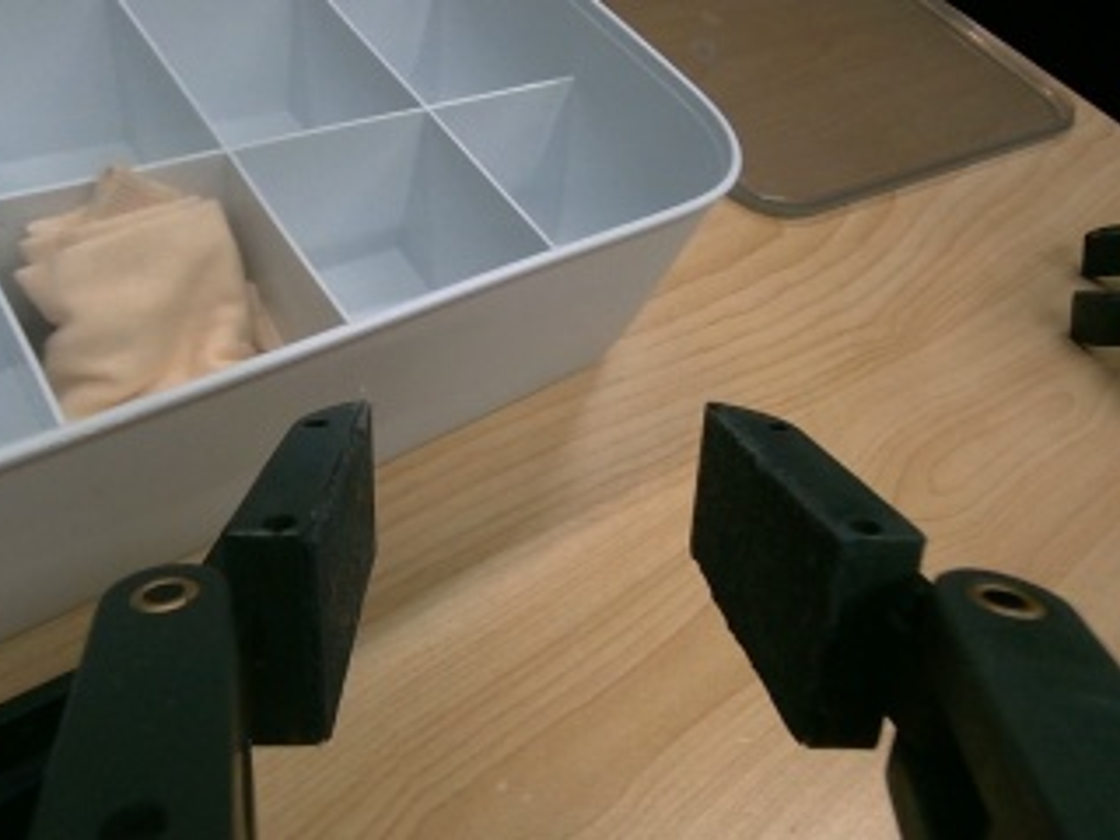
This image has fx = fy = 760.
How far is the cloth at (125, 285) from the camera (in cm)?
16.8
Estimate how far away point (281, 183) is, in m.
0.208
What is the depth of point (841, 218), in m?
0.343
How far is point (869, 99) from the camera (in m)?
0.412
